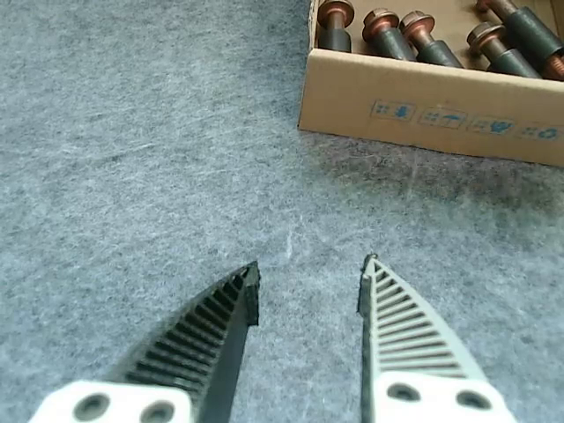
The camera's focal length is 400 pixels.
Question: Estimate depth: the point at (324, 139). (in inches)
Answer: 8.0in

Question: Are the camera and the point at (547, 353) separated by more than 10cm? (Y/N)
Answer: Y

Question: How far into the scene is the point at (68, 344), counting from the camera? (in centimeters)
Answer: 15.7cm

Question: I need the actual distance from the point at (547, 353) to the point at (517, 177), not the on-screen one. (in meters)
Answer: 0.083m

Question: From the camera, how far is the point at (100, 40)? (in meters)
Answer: 0.226m

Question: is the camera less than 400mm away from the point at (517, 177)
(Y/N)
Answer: Y

